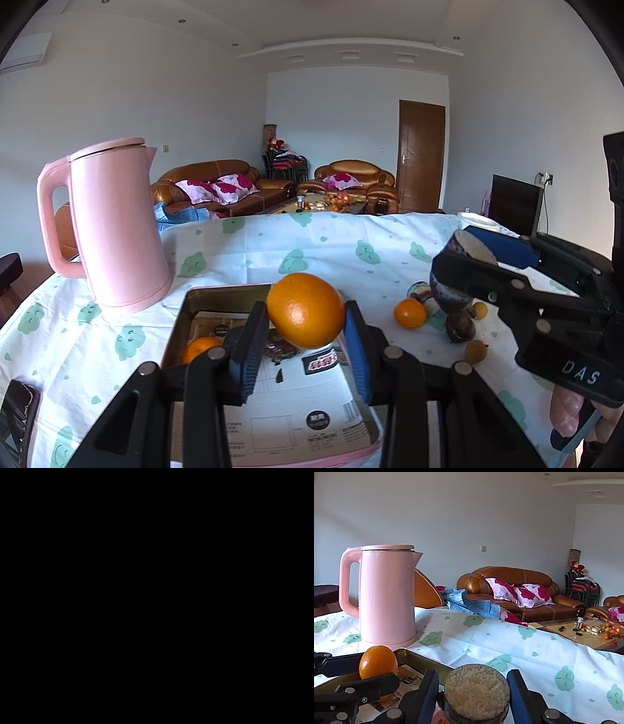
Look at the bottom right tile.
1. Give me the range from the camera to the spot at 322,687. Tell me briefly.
Approximately 19.8 cm.
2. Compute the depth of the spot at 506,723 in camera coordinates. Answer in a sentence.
I'd say 24.0 cm.
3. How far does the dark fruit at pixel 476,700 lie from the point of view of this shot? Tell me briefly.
Around 9.3 cm.
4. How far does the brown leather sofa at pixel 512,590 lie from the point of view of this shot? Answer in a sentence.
I'd say 267.8 cm.
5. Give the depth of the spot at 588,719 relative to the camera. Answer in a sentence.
That's 24.0 cm.
